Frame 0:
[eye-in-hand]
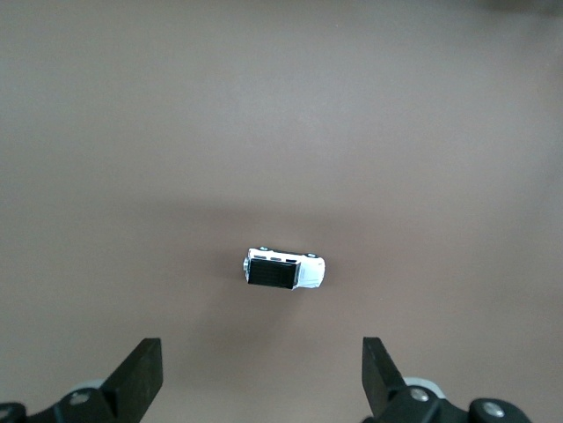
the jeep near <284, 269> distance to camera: 49.8 cm
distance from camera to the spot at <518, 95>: 53.2 cm
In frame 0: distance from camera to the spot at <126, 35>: 49.7 cm
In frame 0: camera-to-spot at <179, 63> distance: 50.7 cm
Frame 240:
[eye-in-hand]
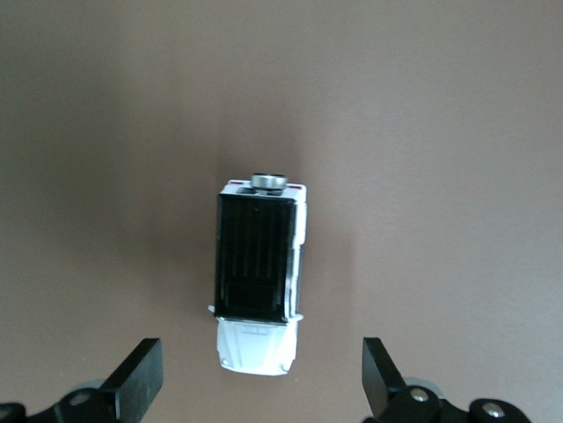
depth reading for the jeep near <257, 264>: 16.9 cm
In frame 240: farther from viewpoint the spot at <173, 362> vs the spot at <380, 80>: the spot at <173, 362>
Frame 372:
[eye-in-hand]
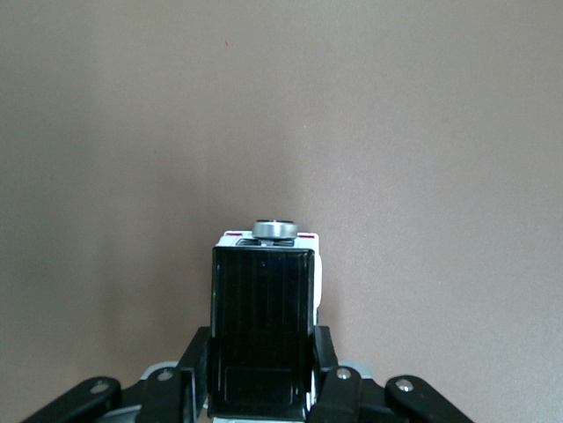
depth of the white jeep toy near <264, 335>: 13.6 cm
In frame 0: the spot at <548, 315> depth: 60.6 cm
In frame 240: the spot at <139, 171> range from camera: 23.0 cm
